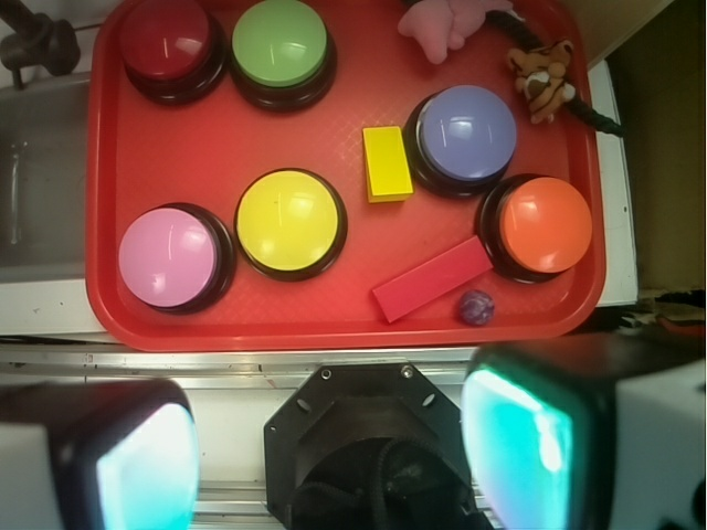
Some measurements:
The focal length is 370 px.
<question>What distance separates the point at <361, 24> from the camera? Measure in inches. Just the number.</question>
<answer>11.8</answer>
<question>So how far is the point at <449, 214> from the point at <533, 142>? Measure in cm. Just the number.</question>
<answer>9.5</answer>
